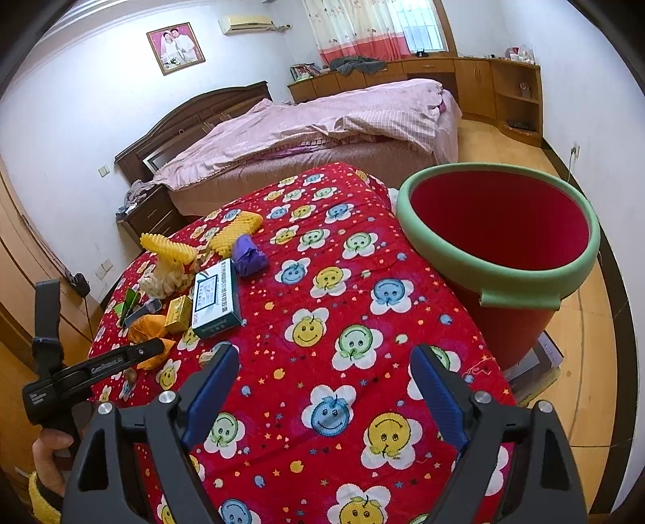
[INFO] the red green-rimmed bucket located at x=498, y=278 ↔ point x=258, y=120 distance: 98.2 inches
[INFO] Euclidean distance point x=116, y=233 to point x=200, y=198: 37.7 inches
[INFO] the red green-rimmed bucket located at x=498, y=278 distance to camera: 6.1 inches
[INFO] direct distance point x=243, y=169–point x=390, y=242: 43.7 inches
[INFO] point x=200, y=198 range from camera: 56.0 inches
[INFO] farther from viewpoint point x=223, y=295 vs point x=258, y=120: point x=258, y=120
[INFO] closest between point x=116, y=233 and point x=390, y=242: point x=390, y=242
[INFO] camera range to point x=243, y=169: 43.3 inches
